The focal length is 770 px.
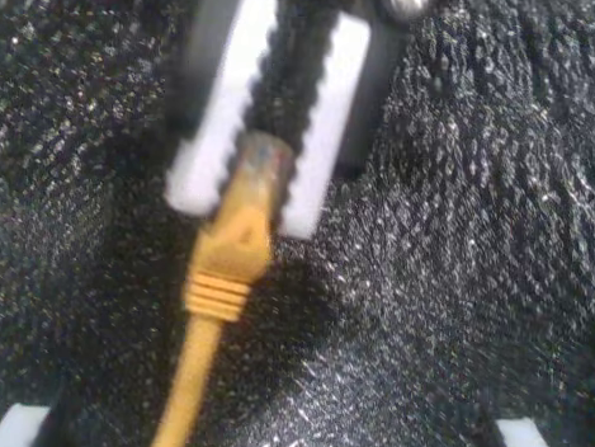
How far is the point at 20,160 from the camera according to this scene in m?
0.408

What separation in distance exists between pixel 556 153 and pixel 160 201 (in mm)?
216

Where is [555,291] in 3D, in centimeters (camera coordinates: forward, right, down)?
(42.0, 13.8, 3.6)

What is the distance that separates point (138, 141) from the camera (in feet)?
1.355

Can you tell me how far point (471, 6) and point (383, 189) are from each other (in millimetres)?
114

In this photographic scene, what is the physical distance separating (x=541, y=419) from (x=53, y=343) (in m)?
0.259

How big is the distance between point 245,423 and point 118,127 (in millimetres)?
170

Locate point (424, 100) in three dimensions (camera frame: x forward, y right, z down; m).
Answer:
(0.425, 0.069, -0.067)

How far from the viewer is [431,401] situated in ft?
1.346

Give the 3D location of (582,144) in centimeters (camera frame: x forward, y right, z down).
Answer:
(42.9, 15.5, -4.3)

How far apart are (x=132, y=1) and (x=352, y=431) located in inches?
10.11

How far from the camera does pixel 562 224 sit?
0.423 meters

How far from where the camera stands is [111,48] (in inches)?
16.37

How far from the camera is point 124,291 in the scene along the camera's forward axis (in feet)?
1.324

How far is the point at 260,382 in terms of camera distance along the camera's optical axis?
15.89 inches

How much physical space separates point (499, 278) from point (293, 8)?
18.4 cm

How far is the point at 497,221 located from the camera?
421 millimetres

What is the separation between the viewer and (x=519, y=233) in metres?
0.421
